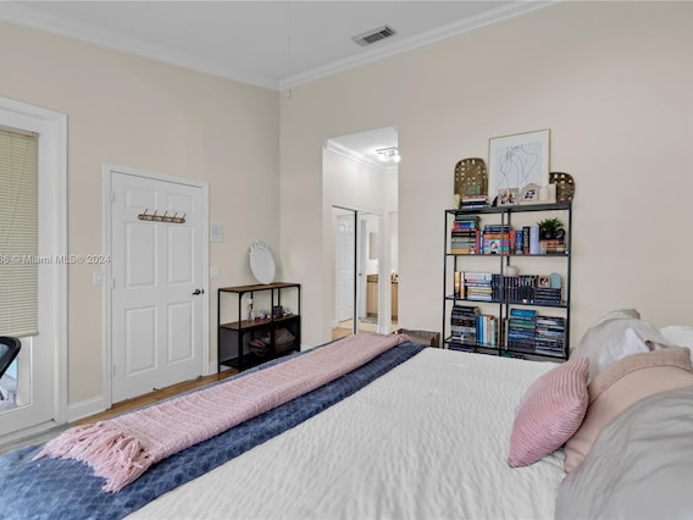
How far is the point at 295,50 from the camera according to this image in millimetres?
3729

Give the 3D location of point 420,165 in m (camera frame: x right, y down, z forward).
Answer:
(0.71, -0.91, 3.66)

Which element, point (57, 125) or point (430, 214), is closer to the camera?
point (57, 125)

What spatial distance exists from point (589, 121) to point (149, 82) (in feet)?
12.1

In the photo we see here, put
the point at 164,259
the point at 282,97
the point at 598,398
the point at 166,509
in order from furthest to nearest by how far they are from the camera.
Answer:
the point at 282,97, the point at 164,259, the point at 598,398, the point at 166,509

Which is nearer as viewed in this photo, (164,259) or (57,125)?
(57,125)

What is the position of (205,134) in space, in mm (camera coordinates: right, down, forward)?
(-1420, -1260, 3805)

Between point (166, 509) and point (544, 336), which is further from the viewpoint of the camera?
point (544, 336)

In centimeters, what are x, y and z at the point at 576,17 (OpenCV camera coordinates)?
(178, -188, 295)

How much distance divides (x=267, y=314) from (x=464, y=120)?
286 cm

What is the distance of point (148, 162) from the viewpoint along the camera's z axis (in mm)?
3349

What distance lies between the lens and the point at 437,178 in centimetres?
357

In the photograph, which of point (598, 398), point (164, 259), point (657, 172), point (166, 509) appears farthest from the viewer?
point (164, 259)

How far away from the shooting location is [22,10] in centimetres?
261

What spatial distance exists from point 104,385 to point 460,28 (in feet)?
14.1

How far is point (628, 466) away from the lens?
2.14 ft

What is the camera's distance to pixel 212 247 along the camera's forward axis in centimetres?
387

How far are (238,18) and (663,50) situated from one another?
321 cm

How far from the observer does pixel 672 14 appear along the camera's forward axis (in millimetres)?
2646

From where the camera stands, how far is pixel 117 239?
10.4 ft

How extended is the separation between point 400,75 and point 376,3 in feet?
2.66

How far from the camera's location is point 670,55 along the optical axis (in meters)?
2.66

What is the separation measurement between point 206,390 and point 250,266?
2.76 meters
